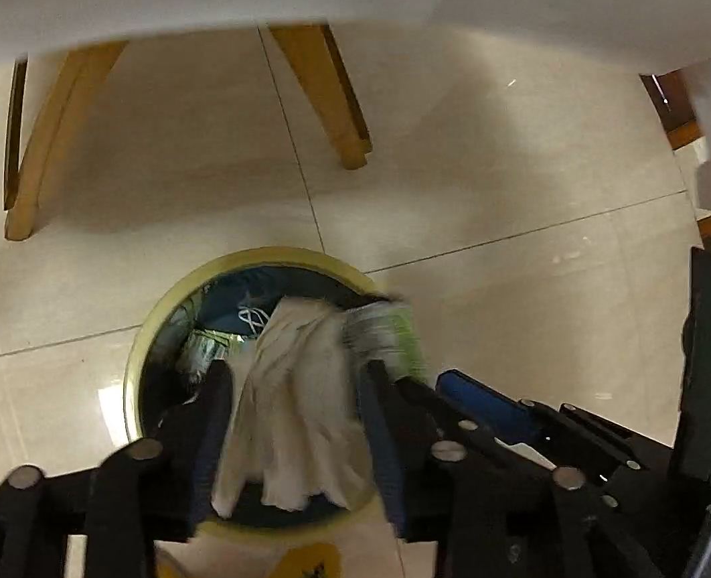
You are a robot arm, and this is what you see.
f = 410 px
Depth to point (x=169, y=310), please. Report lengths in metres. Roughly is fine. Point (x=169, y=310) sits about 0.27 metres away.
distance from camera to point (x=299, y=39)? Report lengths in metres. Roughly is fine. It's 0.29 metres away.
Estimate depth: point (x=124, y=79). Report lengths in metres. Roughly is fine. It's about 0.50 metres away.
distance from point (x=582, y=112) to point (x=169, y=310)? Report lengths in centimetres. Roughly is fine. Just about 112 centimetres.
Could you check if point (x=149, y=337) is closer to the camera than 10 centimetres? no
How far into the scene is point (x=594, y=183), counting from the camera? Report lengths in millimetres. 883 millimetres, roughly.
